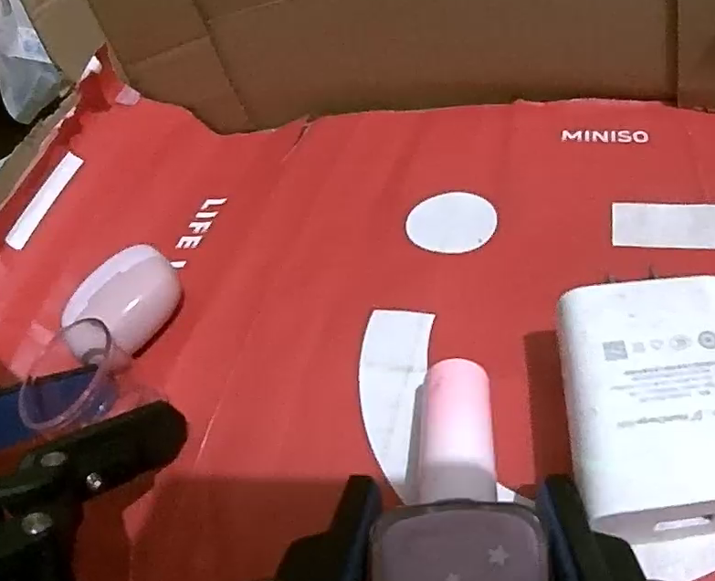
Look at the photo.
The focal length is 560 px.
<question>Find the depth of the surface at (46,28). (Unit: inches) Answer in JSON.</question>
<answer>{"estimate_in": 9.4}</answer>
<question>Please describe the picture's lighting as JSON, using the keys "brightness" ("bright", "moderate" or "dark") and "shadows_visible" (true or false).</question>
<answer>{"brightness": "moderate", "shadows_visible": true}</answer>
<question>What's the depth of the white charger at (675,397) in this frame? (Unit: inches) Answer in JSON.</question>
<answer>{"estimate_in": 4.0}</answer>
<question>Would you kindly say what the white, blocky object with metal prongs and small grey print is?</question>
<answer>It is a white plug-in charger.</answer>
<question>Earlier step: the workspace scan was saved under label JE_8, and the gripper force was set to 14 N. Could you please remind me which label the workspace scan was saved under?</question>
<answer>JE_8</answer>
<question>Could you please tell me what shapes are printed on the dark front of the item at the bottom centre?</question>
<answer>Small light stars</answer>
